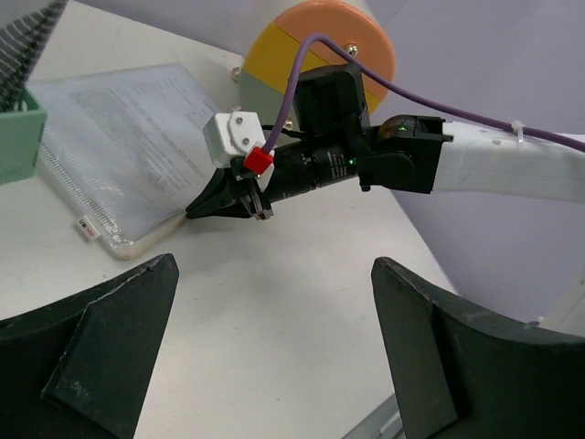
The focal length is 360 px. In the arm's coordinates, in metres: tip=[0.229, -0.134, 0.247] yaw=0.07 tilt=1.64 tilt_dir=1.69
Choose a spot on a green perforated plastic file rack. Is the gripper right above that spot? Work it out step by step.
Green perforated plastic file rack: pixel (21, 125)
Spot straight below the gripper: (104, 407)
Error right in the image ≈ -0.152 m
Error up in the image ≈ 0.168 m
Image right, in the arm's axes = (cos(yaw), sin(yaw)) = (cos(0.07), sin(0.07)) = (0.998, 0.070)
Image up, in the arm's axes = (-sin(yaw), cos(yaw)) = (-0.070, 0.998)
Move = error right × image right + error up × image up = -0.152 × (0.998, 0.070) + 0.168 × (-0.070, 0.998) = (-0.163, 0.157) m
Goal = tip + move = (0.229, -0.134) + (-0.163, 0.157) = (0.066, 0.023) m
Length of the move = √((-0.163)² + 0.157²) = 0.226 m
Lined up (within 0.02 m)? 0.226 ≥ 0.02, so no
